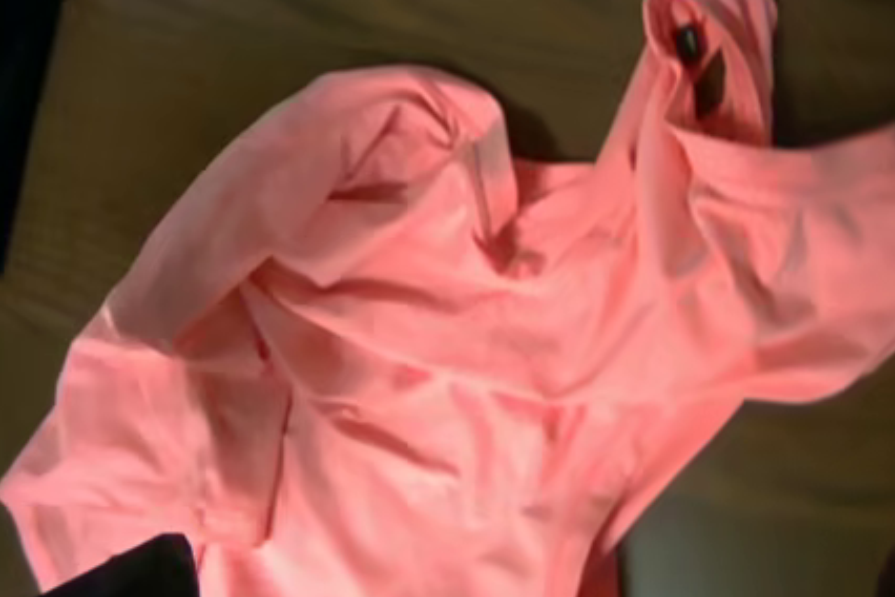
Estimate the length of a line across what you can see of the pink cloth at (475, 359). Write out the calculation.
True size ≈ 28.8 cm
Endpoints: (240, 139), (639, 512)
Size in the image = √((639 − 240)² + (512 − 139)²) = 546 px
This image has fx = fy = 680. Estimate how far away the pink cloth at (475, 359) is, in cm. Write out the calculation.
Distance = focal length × true size ÷ size in the image = 680 × 28.8 ÷ 546 = 35.9 cm
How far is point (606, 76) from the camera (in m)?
0.345
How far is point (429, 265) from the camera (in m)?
0.363
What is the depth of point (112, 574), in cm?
7.8
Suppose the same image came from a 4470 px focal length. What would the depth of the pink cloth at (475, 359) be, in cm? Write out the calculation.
Distance = focal length × true size ÷ size in the image = 4470 × 28.8 ÷ 546 = 235.8 cm
